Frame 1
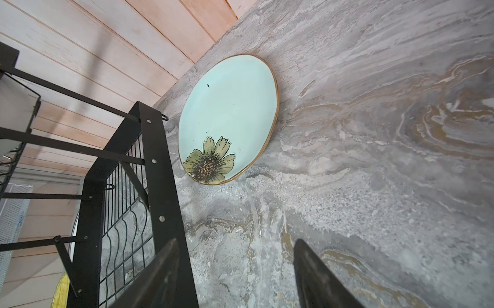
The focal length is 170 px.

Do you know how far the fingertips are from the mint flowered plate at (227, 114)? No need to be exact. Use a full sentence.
The gap from the gripper tips to the mint flowered plate at (227, 114) is around 9 inches.
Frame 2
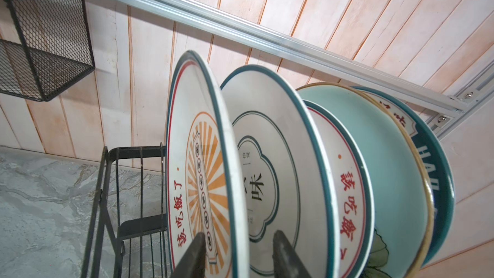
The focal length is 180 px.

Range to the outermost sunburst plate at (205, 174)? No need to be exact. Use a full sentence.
From the lens, the outermost sunburst plate at (205, 174) is about 6 inches away.
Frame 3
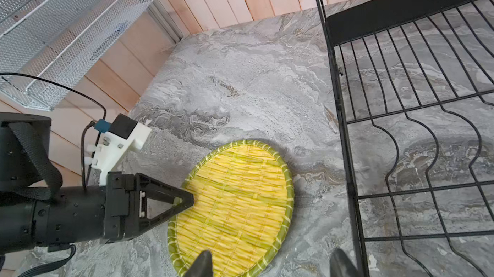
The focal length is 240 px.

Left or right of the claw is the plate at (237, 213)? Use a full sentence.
The lateral correction needed for the plate at (237, 213) is to the left.
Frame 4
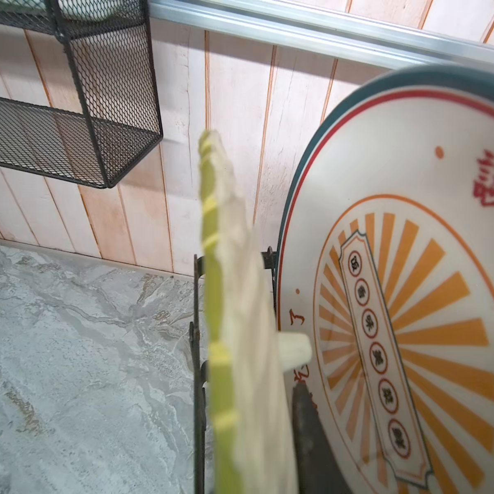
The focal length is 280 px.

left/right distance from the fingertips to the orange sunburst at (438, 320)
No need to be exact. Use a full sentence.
The left/right gap between the gripper fingers and the orange sunburst at (438, 320) measures 2 inches right.
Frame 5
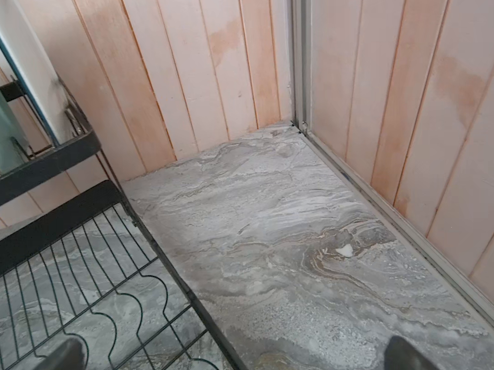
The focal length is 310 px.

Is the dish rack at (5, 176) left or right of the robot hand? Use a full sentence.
Relative to my fingers, the dish rack at (5, 176) is on my left.
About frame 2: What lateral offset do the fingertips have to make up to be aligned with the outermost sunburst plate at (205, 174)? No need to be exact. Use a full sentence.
The horizontal offset in the image from the tool tip to the outermost sunburst plate at (205, 174) is 1 inch left.
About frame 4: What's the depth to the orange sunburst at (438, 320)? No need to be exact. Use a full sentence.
The camera is separated from the orange sunburst at (438, 320) by 3 inches.
